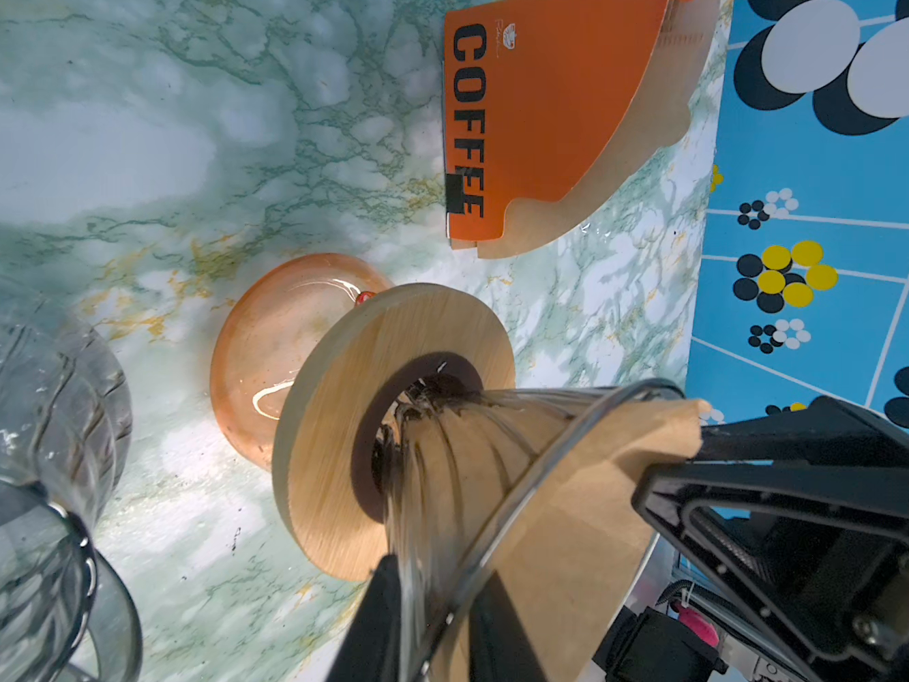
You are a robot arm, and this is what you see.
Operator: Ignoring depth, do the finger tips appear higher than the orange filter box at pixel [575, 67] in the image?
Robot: No.
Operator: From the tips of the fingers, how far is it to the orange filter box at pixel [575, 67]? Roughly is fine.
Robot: Looks like 19 cm.
